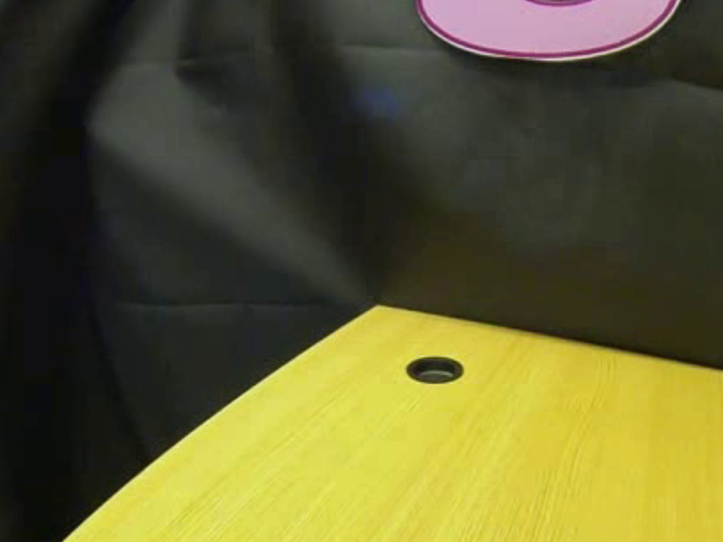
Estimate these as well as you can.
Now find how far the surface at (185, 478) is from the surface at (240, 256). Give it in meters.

approximately 0.321 m

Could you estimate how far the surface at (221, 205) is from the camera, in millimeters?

approximately 651 mm

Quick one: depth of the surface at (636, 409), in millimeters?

approximately 452 mm

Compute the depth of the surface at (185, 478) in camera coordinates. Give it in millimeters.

approximately 401 mm

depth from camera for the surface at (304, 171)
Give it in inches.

approximately 25.3 in

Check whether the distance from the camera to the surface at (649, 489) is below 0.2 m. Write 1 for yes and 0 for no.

0

